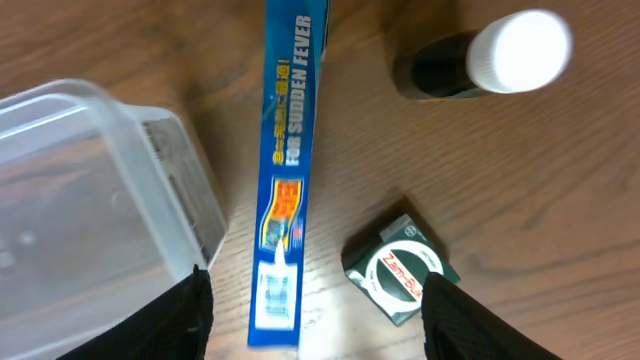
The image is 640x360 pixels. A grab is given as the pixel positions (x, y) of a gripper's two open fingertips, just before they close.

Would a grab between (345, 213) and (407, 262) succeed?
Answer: No

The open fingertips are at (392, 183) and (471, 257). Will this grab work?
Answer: No

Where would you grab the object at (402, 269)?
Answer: [[357, 296], [439, 226]]

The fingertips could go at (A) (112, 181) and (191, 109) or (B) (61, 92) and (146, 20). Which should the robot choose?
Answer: A

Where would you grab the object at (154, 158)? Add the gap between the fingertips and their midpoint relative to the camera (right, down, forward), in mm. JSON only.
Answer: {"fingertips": [[129, 195], [208, 168]], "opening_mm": 49, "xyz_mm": [-84, 2, 183]}

